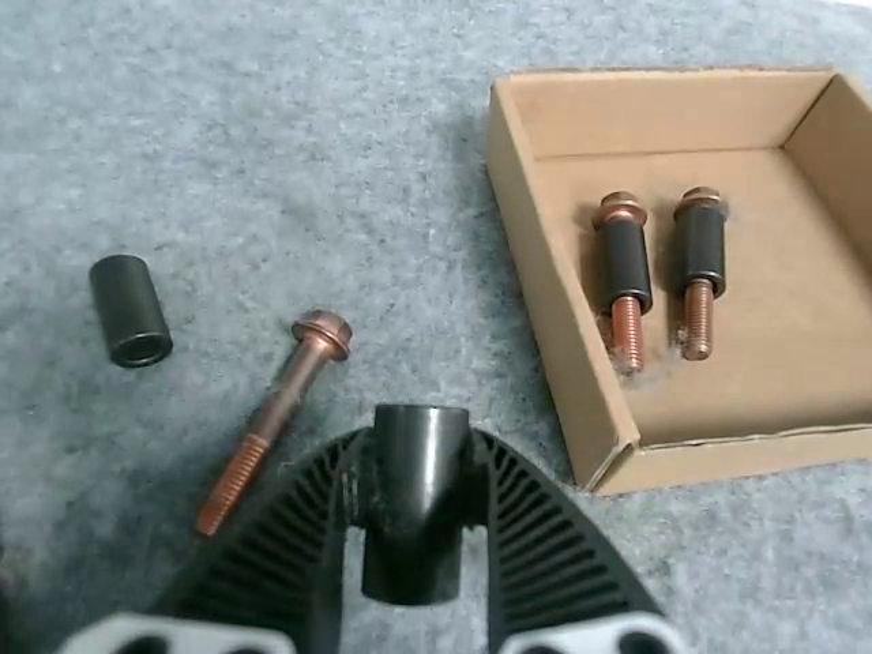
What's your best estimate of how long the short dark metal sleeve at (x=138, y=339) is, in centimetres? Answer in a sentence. Physically, the short dark metal sleeve at (x=138, y=339) is about 3.7 cm in length.
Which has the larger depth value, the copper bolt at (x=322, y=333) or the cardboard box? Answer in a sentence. Of the copper bolt at (x=322, y=333) and the cardboard box, the more distant from the viewpoint is the cardboard box.
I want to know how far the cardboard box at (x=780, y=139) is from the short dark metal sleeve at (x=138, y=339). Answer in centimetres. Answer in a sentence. The cardboard box at (x=780, y=139) and the short dark metal sleeve at (x=138, y=339) sit about 28.0 cm from each other.
